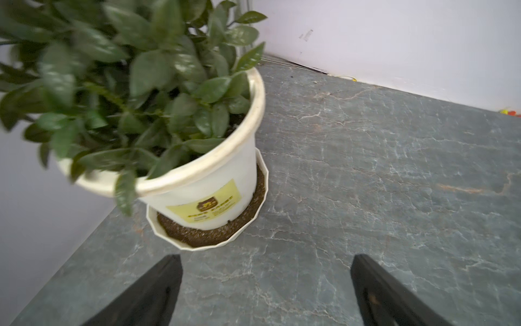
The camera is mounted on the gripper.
The horizontal offset in the image from the tool tip to the large potted plant is 2.4 inches to the left.
To point right at the large potted plant, the image-frame shift for the gripper is up.
Along the gripper's pointing direction, the large potted plant lies ahead of the fingertips by 1.2 inches.
